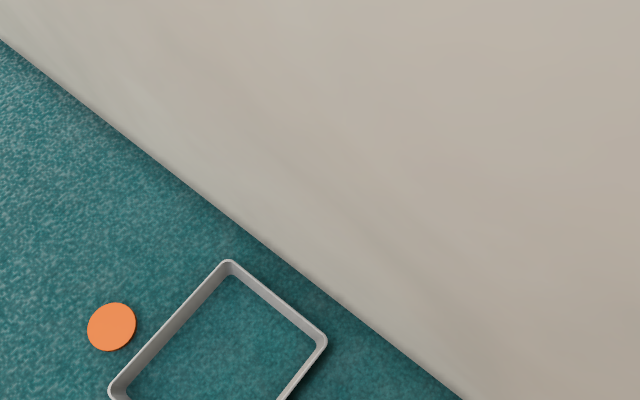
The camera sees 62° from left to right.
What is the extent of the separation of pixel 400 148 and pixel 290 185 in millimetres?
183

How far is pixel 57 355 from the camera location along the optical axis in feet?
2.154

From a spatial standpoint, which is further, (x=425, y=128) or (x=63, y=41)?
(x=63, y=41)

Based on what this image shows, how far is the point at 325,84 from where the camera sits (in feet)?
0.969

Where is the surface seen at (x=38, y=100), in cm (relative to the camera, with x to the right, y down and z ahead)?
(-42.9, -15.2, 81.7)

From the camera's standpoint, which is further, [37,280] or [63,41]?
[37,280]

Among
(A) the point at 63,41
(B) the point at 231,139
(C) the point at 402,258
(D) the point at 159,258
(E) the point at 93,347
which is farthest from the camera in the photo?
(D) the point at 159,258

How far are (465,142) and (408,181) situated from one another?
69 mm

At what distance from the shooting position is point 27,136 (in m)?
0.790

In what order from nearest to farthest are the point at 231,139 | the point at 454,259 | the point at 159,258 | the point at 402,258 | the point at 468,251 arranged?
the point at 468,251, the point at 454,259, the point at 402,258, the point at 231,139, the point at 159,258

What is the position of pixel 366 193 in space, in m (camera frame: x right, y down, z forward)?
(0.032, -0.004, 0.369)

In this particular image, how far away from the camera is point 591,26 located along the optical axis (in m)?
0.164

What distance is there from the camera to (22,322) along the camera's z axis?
0.674 m

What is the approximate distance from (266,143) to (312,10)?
0.597 feet

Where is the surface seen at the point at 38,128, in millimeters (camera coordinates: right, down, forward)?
(-418, -106, 795)

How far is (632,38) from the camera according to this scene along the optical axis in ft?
0.519

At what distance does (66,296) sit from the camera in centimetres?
68.8

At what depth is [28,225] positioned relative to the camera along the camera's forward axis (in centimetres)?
73.0

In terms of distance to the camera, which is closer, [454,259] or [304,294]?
[454,259]

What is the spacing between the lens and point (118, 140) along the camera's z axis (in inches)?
30.92

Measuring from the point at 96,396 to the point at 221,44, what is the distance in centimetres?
48.7

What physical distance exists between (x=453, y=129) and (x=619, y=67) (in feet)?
0.287

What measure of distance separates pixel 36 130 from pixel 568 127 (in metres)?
0.788
